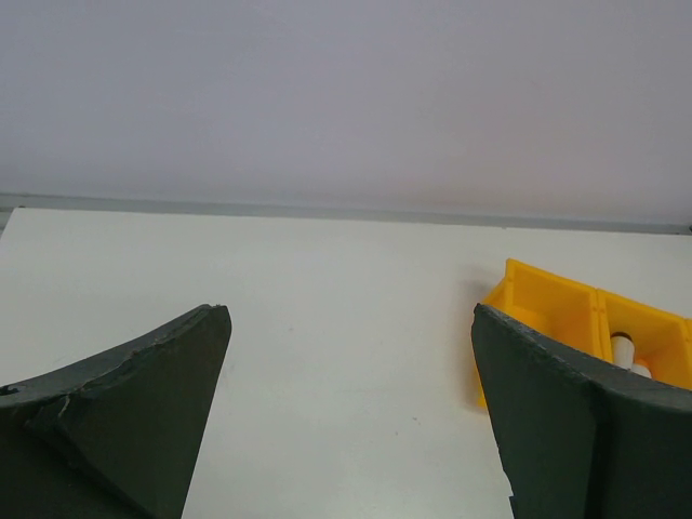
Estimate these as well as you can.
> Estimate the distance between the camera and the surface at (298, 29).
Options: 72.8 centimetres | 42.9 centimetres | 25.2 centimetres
42.9 centimetres
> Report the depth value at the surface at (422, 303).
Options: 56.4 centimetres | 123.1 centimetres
56.4 centimetres
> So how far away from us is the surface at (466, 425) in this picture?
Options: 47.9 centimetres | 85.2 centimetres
47.9 centimetres
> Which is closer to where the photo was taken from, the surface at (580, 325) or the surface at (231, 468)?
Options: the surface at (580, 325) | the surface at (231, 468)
the surface at (231, 468)
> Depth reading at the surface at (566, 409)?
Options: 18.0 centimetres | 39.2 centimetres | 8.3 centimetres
8.3 centimetres
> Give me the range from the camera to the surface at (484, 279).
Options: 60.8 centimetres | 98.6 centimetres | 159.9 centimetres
60.8 centimetres
